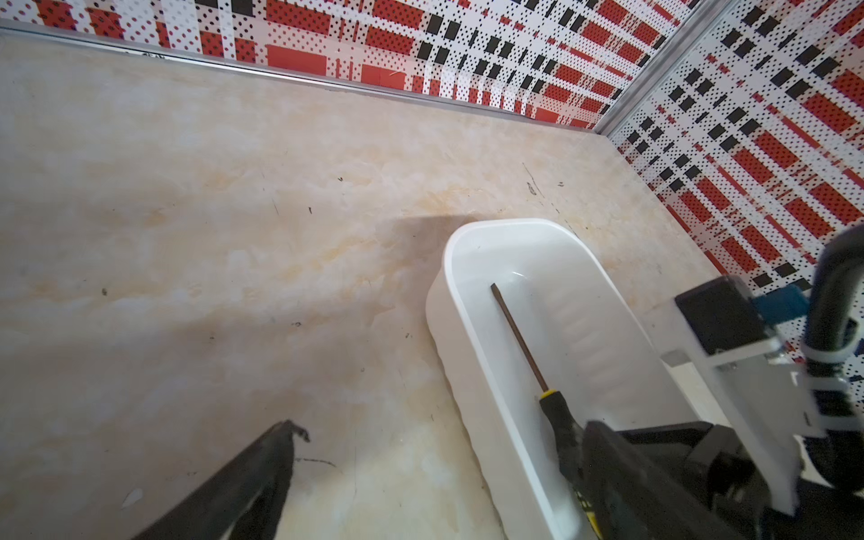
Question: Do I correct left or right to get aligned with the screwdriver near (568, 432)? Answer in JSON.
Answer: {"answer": "right"}

